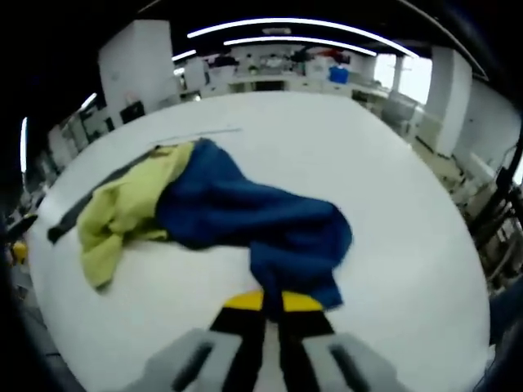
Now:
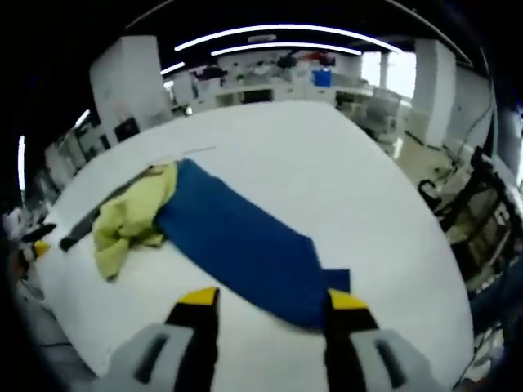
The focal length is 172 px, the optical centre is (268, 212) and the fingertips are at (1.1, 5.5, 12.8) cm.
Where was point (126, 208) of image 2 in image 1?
[118, 197]
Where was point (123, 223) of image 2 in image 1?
[115, 215]
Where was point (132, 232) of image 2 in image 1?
[127, 226]
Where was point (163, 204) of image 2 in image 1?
[168, 190]
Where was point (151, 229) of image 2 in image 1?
[153, 220]
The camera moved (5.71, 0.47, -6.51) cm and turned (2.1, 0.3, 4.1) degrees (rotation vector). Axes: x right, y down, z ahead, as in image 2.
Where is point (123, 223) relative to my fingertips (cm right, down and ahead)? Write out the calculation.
Same point in image 1: (115, 215)
Lens distortion: too large to triangulate
Estimated depth ~ 20.7 cm
Right of the camera ~ -23.6 cm
Down from the camera ~ 1.8 cm
Offset = (right, down, depth) - fingertips = (-23.6, 1.8, 20.7) - (1.1, 5.5, 12.8) = (-24.7, -3.7, 7.9) cm
Between the fingers? no
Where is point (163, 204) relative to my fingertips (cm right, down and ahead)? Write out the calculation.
Same point in image 1: (168, 190)
Lens distortion: too large to triangulate
Estimated depth ~ 27.2 cm
Right of the camera ~ -19.1 cm
Down from the camera ~ -1.4 cm
Offset = (right, down, depth) - fingertips = (-19.1, -1.4, 27.2) - (1.1, 5.5, 12.8) = (-20.2, -6.9, 14.4) cm
Between the fingers? no
